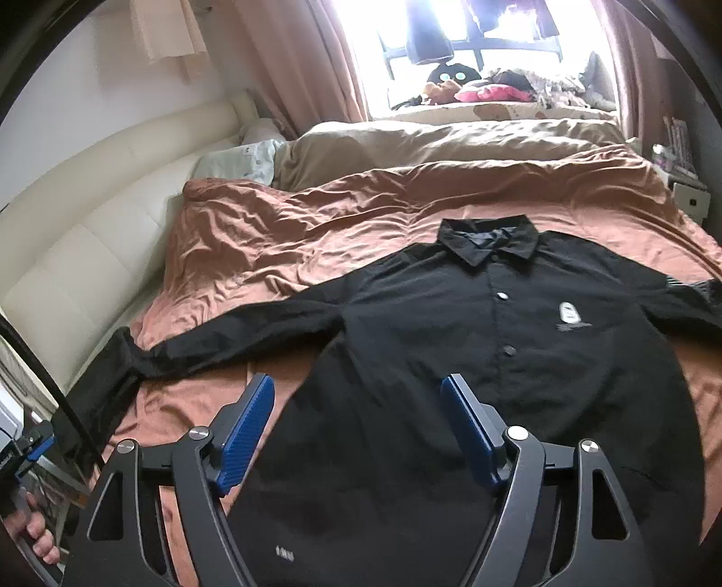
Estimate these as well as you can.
farther from viewpoint the spot at (293, 495) vs the spot at (325, 369): spot at (325, 369)
the spot at (336, 462) distance to camera (inches): 9.8
distance camera to the spot at (443, 72) (inches): 56.3
distance the spot at (330, 398) to the spot at (532, 220) (inches): 21.6
the spot at (532, 220) depth (from camera) (inches): 20.0
